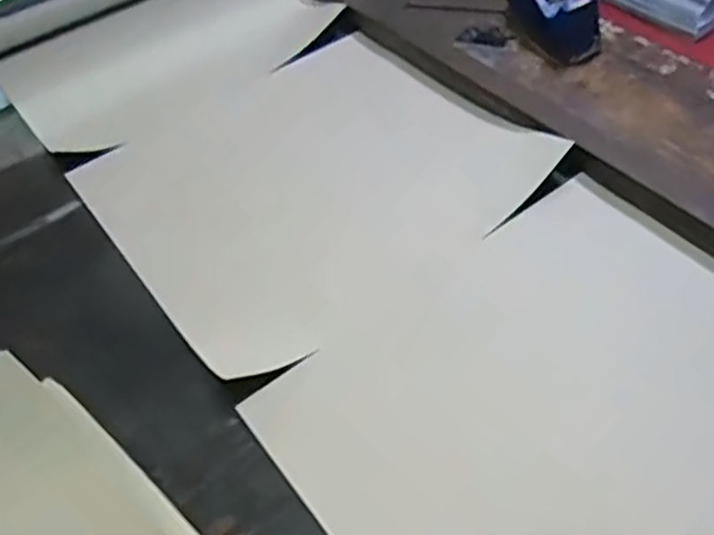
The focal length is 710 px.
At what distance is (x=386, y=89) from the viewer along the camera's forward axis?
0.980 metres

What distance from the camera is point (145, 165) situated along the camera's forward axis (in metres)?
0.933

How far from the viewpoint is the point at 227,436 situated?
25.30 inches

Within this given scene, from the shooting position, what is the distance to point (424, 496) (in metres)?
0.758

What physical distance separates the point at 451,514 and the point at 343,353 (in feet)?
0.691

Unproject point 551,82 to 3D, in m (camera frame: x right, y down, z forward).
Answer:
(0.255, -0.241, 0.901)

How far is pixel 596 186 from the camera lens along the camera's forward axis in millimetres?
749

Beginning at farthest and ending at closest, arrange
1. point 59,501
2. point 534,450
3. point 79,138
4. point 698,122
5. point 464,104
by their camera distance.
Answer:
point 79,138 > point 464,104 > point 698,122 > point 534,450 > point 59,501

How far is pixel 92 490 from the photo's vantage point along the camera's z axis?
0.441m

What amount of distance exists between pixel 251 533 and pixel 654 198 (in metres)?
0.492

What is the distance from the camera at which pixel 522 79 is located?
89.9cm

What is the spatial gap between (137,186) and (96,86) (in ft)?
0.951

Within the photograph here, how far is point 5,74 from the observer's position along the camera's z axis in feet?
3.778

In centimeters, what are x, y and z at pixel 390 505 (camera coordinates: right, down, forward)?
(3.9, 26.0, 76.5)

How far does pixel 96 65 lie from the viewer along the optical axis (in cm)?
116.1

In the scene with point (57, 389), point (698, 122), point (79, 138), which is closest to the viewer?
point (57, 389)

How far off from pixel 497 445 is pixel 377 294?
0.211 meters

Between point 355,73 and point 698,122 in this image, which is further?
point 355,73

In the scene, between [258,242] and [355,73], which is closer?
[258,242]

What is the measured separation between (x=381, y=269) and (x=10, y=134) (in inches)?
23.03

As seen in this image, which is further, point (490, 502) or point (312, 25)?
point (312, 25)

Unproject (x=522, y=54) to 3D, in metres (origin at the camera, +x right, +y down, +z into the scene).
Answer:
(0.231, -0.294, 0.964)

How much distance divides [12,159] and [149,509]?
715 mm
